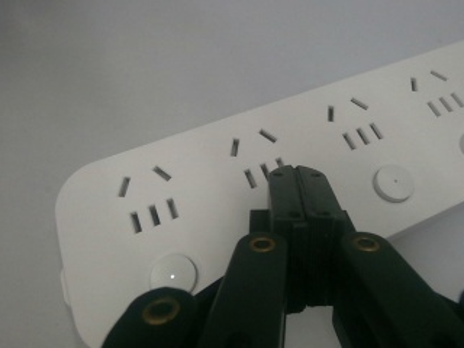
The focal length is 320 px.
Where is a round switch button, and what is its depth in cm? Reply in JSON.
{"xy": [174, 271], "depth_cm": 10.0}
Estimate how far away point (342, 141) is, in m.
0.125
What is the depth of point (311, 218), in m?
0.072
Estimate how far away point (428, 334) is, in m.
0.046
